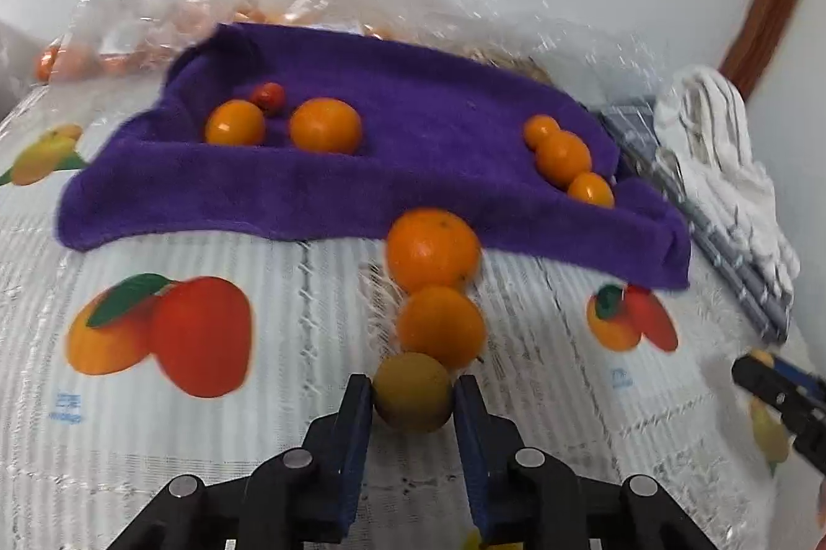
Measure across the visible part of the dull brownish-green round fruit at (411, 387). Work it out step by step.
Actual size ≈ 2.5 cm
Endpoints: (409, 430), (414, 352)
Size in pixels = √((414 - 409)² + (430 - 352)²) = 78 px
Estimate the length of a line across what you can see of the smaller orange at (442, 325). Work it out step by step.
Actual size ≈ 3.3 cm
Endpoints: (402, 307), (484, 345)
Size in pixels = √((484 - 402)² + (345 - 307)²) = 90 px
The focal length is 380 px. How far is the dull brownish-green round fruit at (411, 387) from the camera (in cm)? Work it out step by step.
Distance = focal length · actual size / size in pixels = 380 · 2.5 / 78 = 12.2 cm
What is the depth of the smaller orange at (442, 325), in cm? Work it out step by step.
Distance = focal length · actual size / size in pixels = 380 · 3.3 / 90 = 13.9 cm
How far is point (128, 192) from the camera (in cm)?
13.0
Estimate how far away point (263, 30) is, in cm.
24.6
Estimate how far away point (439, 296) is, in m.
0.136
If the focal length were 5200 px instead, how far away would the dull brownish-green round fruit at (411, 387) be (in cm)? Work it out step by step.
Distance = focal length · actual size / size in pixels = 5200 · 2.5 / 78 = 166.7 cm
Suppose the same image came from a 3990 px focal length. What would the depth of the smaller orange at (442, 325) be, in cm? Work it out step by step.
Distance = focal length · actual size / size in pixels = 3990 · 3.3 / 90 = 146.3 cm
